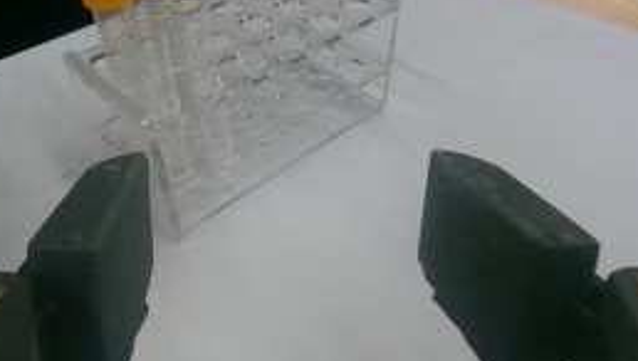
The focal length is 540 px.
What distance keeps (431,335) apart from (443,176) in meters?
0.144

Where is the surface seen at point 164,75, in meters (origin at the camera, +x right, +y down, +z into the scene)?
(-0.070, -0.047, 0.236)

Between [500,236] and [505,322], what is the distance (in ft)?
0.043

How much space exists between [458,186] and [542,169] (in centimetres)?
22.4

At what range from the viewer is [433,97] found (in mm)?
345

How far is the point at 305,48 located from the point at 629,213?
176 mm

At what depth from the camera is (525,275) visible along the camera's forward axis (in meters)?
0.080

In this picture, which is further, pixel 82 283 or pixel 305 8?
pixel 305 8

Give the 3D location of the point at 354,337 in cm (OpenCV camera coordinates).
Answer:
(1.4, 6.6, 22.5)

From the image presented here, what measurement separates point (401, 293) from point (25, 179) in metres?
0.213

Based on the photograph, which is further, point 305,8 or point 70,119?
point 70,119

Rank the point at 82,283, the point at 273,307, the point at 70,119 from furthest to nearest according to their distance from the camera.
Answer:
the point at 70,119, the point at 273,307, the point at 82,283

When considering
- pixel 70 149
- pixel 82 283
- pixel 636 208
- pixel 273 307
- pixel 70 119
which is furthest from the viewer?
pixel 70 119

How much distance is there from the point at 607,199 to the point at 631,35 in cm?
16.8

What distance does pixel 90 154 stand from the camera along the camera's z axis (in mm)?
302

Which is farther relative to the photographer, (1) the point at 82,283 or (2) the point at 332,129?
(2) the point at 332,129

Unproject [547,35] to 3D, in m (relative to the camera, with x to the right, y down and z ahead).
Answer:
(0.156, -0.099, 0.397)

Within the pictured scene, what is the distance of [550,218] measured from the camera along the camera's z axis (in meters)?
0.083

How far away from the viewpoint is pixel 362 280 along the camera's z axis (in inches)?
9.66

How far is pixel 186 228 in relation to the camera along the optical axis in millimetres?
261

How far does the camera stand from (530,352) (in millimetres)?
83

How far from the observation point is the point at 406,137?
31.6cm

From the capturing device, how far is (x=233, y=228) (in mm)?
265
